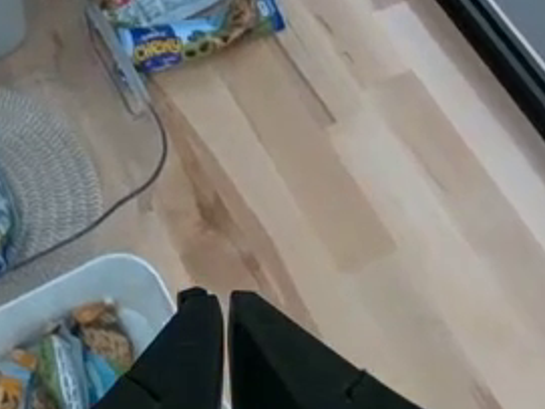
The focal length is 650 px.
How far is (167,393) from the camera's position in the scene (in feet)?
0.23

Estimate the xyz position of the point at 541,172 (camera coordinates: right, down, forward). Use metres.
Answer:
(0.183, -0.022, 0.486)

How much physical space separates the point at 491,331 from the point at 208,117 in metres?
0.23

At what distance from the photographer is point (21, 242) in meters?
0.39

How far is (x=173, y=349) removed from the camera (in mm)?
81

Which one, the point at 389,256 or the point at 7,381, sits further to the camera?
the point at 389,256

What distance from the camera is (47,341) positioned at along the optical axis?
34.0 cm

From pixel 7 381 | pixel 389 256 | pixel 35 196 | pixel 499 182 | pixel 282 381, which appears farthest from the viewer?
pixel 499 182

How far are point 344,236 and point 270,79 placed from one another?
0.417 feet

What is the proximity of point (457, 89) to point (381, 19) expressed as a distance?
3.08 inches

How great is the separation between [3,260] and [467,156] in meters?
0.32

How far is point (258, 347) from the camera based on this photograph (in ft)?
0.28

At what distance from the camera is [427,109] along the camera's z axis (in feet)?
1.61

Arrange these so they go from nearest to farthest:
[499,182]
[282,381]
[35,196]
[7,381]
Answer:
1. [282,381]
2. [7,381]
3. [35,196]
4. [499,182]

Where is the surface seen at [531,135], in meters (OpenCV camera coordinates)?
(0.181, -0.048, 0.496)

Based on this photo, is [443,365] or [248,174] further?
[248,174]

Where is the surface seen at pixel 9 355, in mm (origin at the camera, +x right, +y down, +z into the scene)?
(-151, 87, 358)

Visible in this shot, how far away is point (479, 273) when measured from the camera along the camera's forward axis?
0.45 metres

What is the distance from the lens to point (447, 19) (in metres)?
0.53

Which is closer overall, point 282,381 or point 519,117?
point 282,381

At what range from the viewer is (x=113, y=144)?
1.445 ft

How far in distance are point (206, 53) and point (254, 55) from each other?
0.04m

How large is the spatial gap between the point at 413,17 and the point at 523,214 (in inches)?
6.67
